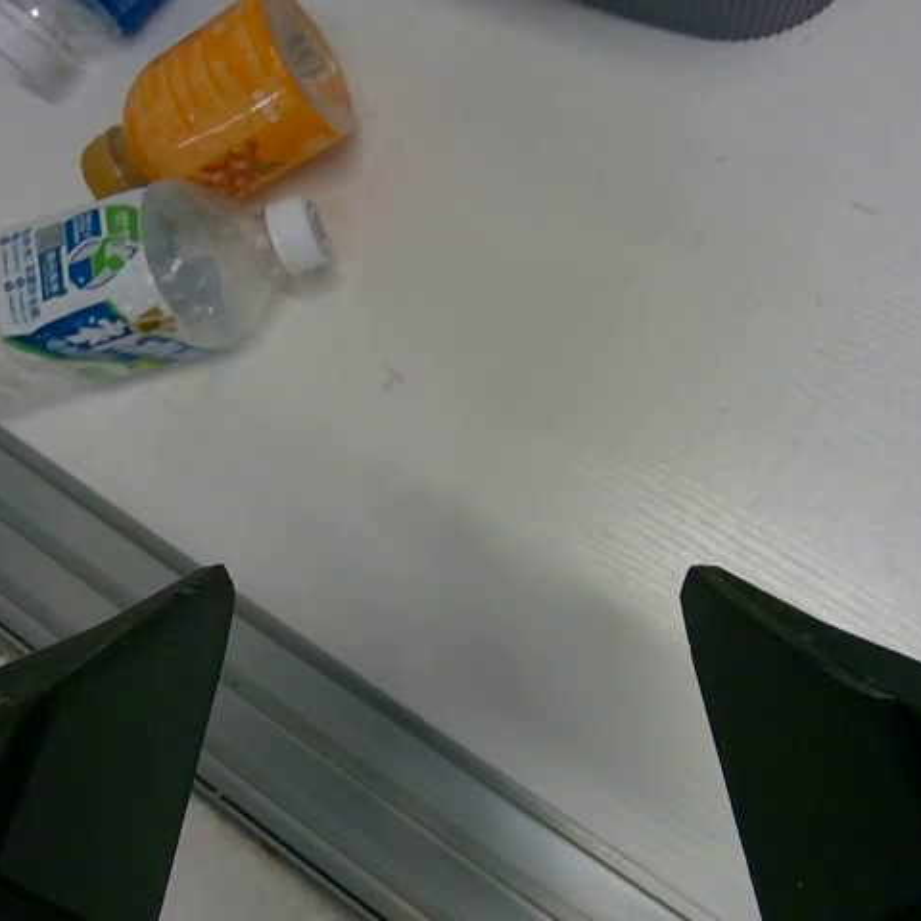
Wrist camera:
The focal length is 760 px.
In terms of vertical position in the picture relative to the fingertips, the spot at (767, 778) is further down.
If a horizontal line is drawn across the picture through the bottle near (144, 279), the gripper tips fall below it.
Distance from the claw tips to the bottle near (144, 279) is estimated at 21 centimeters.
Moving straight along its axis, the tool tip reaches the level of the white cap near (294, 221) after 19 centimeters.
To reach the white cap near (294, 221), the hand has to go left.
